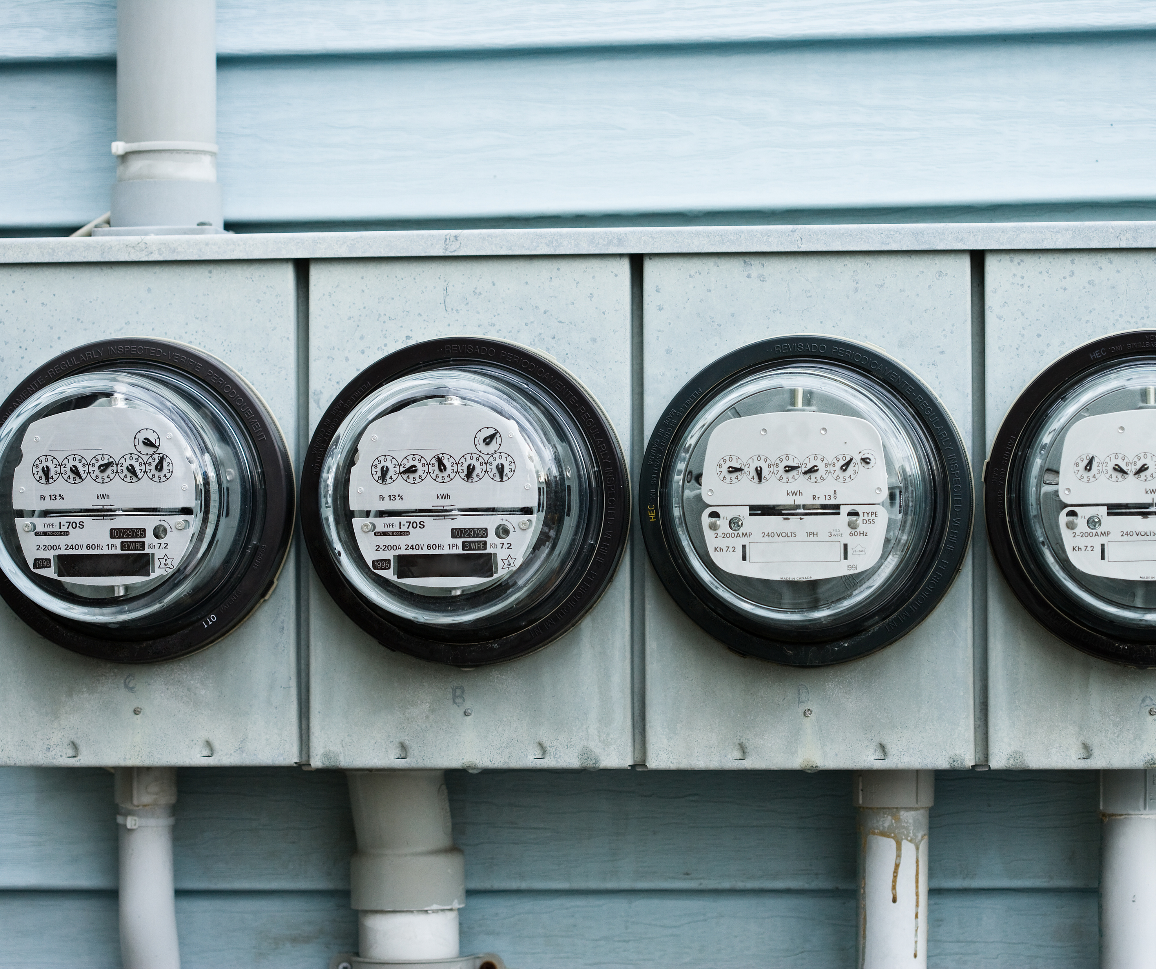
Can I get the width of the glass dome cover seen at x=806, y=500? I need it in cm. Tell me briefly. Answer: It's about 17.8 cm across.
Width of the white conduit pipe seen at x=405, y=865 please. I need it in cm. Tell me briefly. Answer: About 7.0 cm, judging by the image.
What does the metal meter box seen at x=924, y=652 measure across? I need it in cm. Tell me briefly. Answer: roughly 18.4 cm
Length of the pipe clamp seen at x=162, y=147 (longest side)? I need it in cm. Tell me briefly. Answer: Roughly 6.5 cm.
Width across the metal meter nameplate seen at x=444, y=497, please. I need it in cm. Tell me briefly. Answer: Maybe 10.2 cm.
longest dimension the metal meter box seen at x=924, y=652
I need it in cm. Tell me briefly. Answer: Roughly 28.4 cm at its longest.
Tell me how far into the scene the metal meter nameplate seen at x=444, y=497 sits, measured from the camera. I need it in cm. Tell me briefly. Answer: It's about 83.7 cm away.
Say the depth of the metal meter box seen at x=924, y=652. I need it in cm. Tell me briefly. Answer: It's roughly 85.8 cm from the lens.
